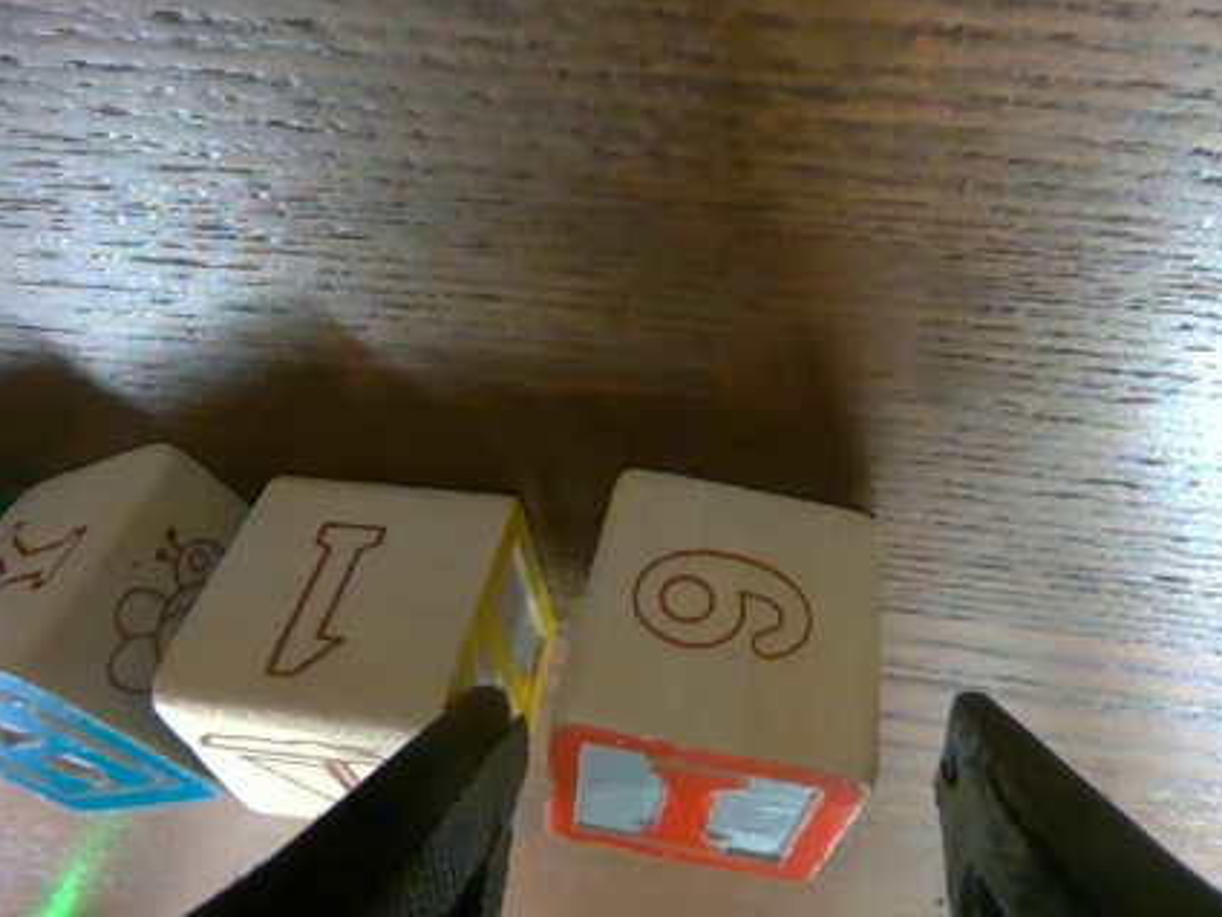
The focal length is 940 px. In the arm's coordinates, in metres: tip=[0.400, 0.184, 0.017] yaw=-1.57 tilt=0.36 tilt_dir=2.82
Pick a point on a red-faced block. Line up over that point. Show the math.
Red-faced block: at (719, 644)
Spot straight below the gripper: (721, 737)
Error right in the image ≈ 0.000 m
Error up in the image ≈ 0.012 m
Image right, in the arm's axes = (cos(yaw), sin(yaw)) = (cos(-1.57), sin(-1.57)) = (0.001, -1.000)
Image up, in the arm's axes = (-sin(yaw), cos(yaw)) = (1.000, 0.001)
Move = error right · image right + error up · image up = 0.000 · (0.001, -1.000) + 0.012 · (1.000, 0.001) = (0.012, 0.000) m
Goal = tip + move = (0.400, 0.184) + (0.012, 0.000) = (0.412, 0.184) m
Distance to move = √(0.012² + 0.000²) = 0.012 m
Lined up before moving (within 0.02 m)? 0.012 < 0.02, so yes
